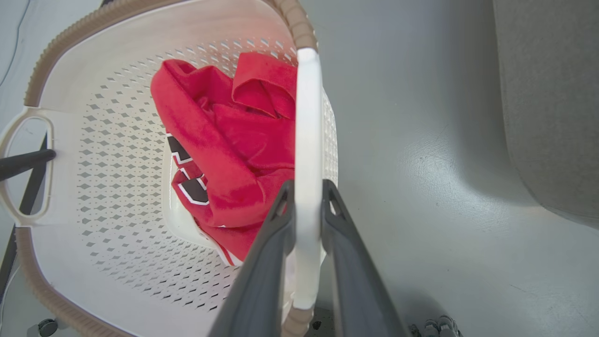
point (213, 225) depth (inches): 6
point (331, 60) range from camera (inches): 14
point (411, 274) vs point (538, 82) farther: point (411, 274)
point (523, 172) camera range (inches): 9
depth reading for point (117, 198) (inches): 10
